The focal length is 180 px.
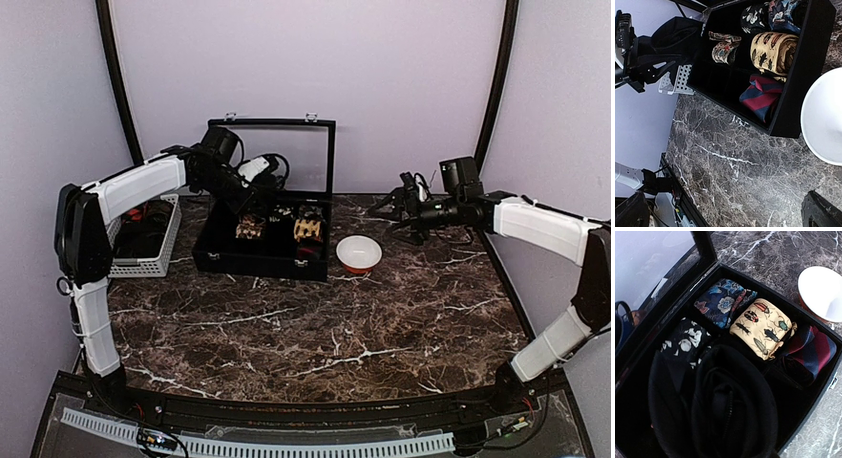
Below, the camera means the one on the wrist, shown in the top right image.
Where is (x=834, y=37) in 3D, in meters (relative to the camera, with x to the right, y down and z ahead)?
(0.178, -0.127, 0.257)

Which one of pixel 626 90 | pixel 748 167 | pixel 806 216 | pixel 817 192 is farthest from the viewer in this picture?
pixel 626 90

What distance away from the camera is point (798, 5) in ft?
0.764

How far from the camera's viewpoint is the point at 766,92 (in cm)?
26.4

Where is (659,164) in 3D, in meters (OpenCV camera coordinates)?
(-0.337, 0.254, 0.846)

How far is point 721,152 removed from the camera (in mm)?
463

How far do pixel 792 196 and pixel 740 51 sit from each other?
1.035 feet

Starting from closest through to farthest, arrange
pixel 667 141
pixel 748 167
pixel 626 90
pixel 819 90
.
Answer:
pixel 819 90 < pixel 748 167 < pixel 626 90 < pixel 667 141

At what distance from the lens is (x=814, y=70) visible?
10.24 inches

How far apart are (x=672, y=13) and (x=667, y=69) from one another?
1.906ft

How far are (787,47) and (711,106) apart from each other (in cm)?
32.4

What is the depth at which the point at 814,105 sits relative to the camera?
22.9 centimetres

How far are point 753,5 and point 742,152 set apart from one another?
313mm

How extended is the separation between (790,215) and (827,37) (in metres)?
0.304

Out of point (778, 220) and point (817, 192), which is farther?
point (778, 220)

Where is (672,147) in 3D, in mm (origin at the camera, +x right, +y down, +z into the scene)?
(-233, 143, 744)

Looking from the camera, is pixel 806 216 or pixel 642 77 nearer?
pixel 806 216

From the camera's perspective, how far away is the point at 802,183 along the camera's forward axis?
0.883 ft

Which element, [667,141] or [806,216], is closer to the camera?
[806,216]

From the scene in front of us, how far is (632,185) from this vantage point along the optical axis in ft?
1.799

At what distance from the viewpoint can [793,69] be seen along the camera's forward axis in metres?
0.233

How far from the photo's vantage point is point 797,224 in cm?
25.6

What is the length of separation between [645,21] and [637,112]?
1.316 feet
